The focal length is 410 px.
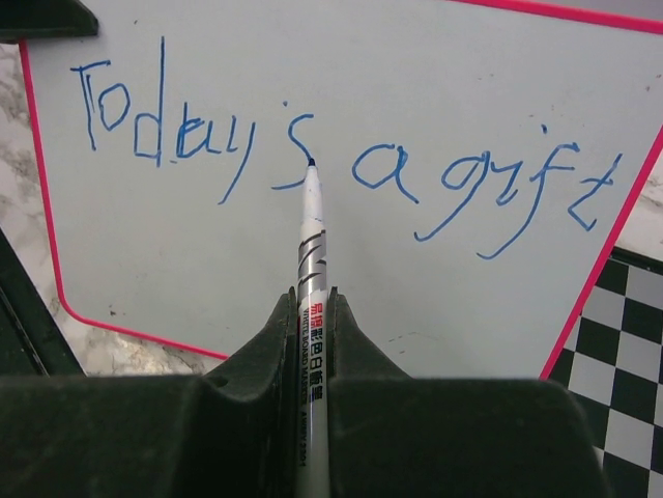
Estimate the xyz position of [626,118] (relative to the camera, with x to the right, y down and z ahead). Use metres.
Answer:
(0.180, -0.082, 0.248)

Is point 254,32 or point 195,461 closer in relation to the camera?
point 195,461

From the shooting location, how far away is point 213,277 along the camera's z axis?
0.33 m

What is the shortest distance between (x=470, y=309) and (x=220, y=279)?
0.655 feet

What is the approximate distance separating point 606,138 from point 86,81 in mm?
352

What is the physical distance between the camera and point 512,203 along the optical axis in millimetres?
277

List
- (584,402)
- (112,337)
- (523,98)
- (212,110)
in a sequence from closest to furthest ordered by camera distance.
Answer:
1. (523,98)
2. (212,110)
3. (584,402)
4. (112,337)

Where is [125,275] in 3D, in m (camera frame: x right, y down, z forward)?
(-0.178, 0.021, 0.345)

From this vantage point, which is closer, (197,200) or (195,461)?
(195,461)

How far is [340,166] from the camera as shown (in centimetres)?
28.3

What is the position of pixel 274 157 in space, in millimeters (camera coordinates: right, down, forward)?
(-42, -66, 286)

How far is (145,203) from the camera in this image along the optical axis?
12.38 inches

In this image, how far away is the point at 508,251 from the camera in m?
0.29

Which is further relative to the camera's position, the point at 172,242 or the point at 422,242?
the point at 172,242

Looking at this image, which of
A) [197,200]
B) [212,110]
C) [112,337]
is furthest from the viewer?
[112,337]

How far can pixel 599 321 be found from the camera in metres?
0.38

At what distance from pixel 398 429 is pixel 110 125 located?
1.077ft

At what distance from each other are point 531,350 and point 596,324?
11.3cm

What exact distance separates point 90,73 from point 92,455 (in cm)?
32.5

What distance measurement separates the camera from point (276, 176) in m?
0.29

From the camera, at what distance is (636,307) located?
38.5 cm

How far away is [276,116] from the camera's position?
276 mm

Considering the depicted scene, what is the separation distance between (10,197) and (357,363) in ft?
1.86
